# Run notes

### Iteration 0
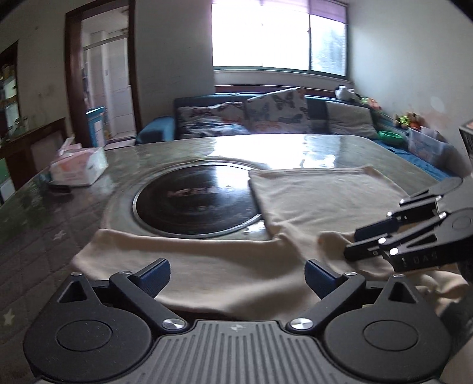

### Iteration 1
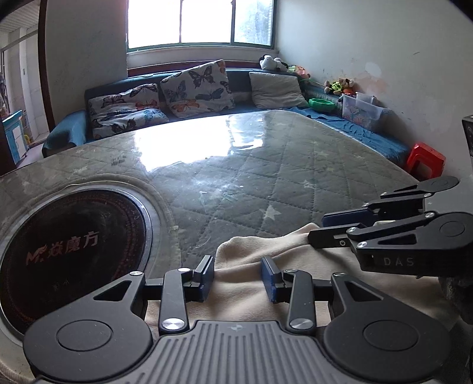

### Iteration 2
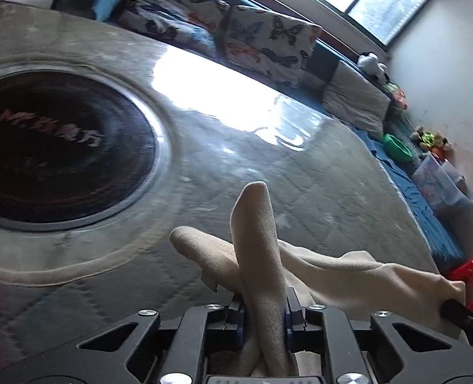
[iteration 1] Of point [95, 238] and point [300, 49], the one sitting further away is point [300, 49].
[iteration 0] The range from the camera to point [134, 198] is 33.8 cm.
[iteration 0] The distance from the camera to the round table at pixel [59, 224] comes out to 26.8 cm.
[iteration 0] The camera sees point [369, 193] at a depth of 33.0 cm.
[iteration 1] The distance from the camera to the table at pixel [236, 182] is 28.9 cm.
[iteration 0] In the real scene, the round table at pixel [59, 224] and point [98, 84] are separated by 428.9 cm, point to point.
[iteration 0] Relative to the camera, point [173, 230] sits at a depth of 26.8 cm.
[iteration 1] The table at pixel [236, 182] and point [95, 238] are 19.0 cm apart.
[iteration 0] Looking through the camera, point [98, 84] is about 300.6 cm away.
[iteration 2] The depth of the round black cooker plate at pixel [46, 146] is 22.7 cm.
